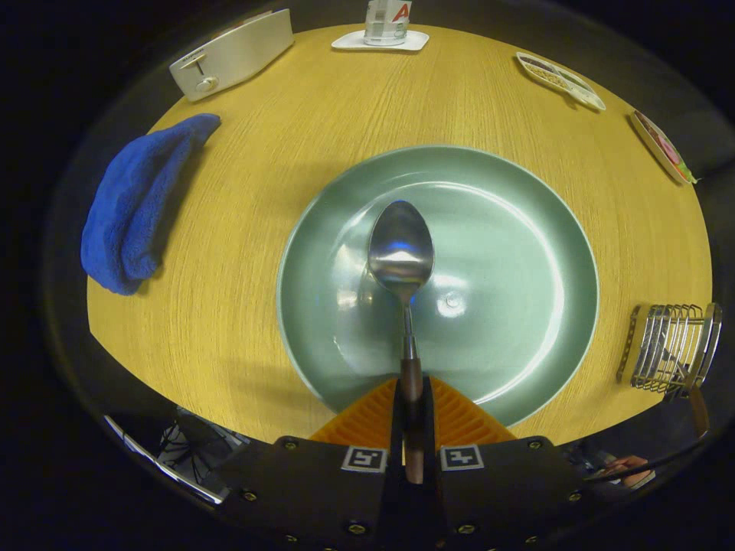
distance the spot at (389, 130) and the spot at (627, 257)
[A] 27cm [B] 43cm
A
How far into the scene is the spot at (501, 104), counting from the camera?
[A] 24cm [B] 35cm [C] 17cm [D] 12cm
C
Is the spot at (434, 454) set back farther from the camera than the spot at (623, 239)?
[A] Yes [B] No
B
For this image, determine the depth of the spot at (627, 257).
[A] 27cm [B] 14cm
B
Tell me the distance from the viewpoint to the spot at (389, 130).
[A] 17cm [B] 12cm
A
Estimate depth: the spot at (353, 375).
[A] 14cm [B] 8cm
A
what's the real distance the spot at (434, 454) to the spot at (574, 380)
[A] 17cm [B] 26cm
A
Please tell me the depth of the spot at (574, 380) as seen from the camera.
[A] 6cm [B] 13cm
B
